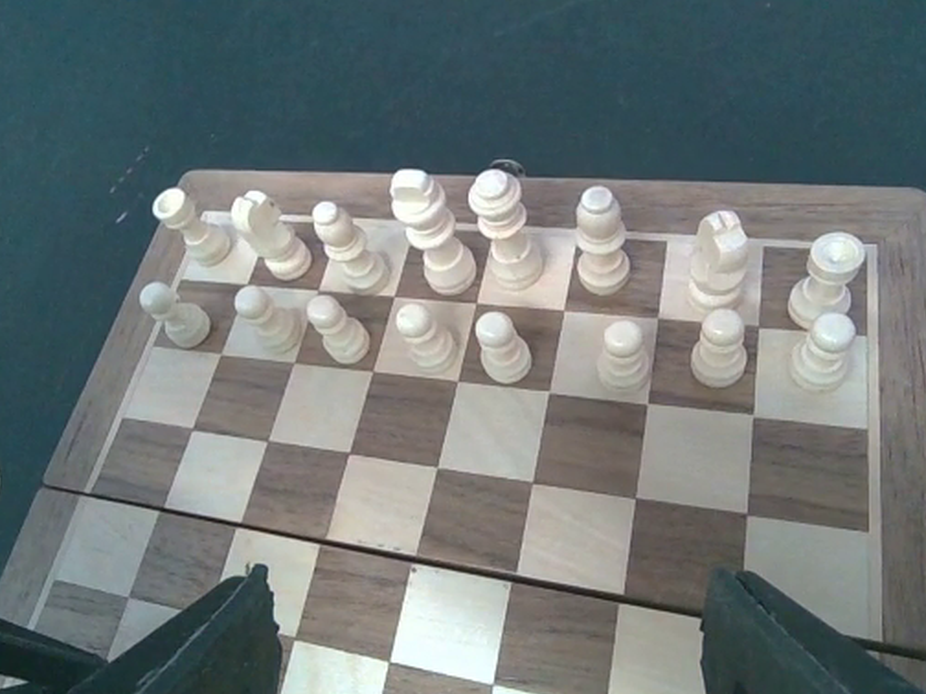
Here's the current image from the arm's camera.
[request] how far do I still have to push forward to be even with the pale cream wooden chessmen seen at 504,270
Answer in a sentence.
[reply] Along the gripper's pointing direction, the pale cream wooden chessmen seen at 504,270 lies ahead of the fingertips by 160 millimeters.
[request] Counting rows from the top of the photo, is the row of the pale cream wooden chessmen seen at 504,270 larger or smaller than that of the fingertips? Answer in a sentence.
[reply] The row number is smaller for the pale cream wooden chessmen seen at 504,270.
